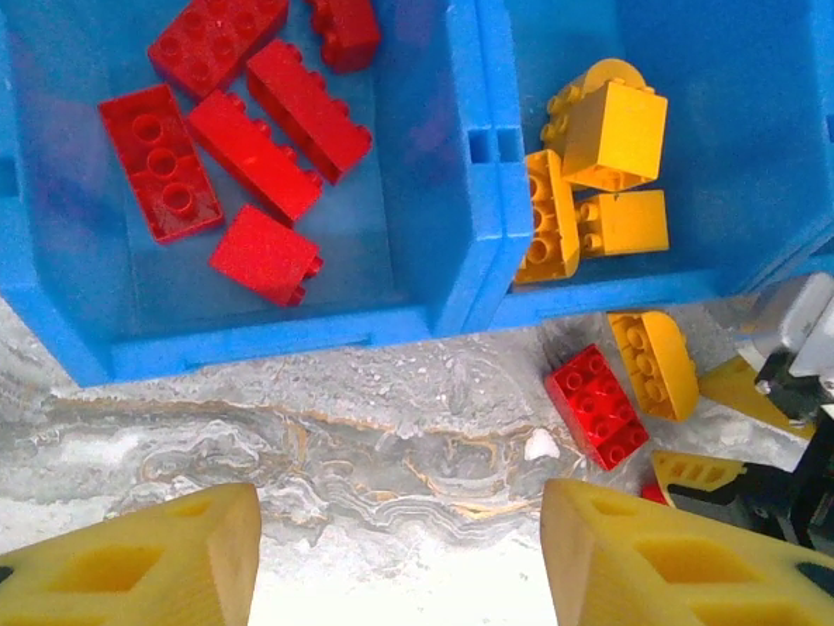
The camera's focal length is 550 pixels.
- If the gripper visits the red two-by-four brick at (238, 11) and then comes home, is the homeward part of the trip rightward as seen from the wrist camera?
1. yes 2. no
- 1. yes
- If this photo were rotated a quarter turn anticlockwise, which part would the red two-by-four brick at (238, 11) end up in, bottom or top?
1. bottom 2. top
- 1. bottom
- In normalised coordinates running from -1 at the left edge to +1 at the right edge, is the red rectangular plastic brick at (145, 124)'s horizontal coordinate negative or positive?
1. positive 2. negative
- 2. negative
- Which way should the red rectangular plastic brick at (145, 124) slide to reach the nearer side edge of the photo, right or left?
1. left 2. right
- 1. left
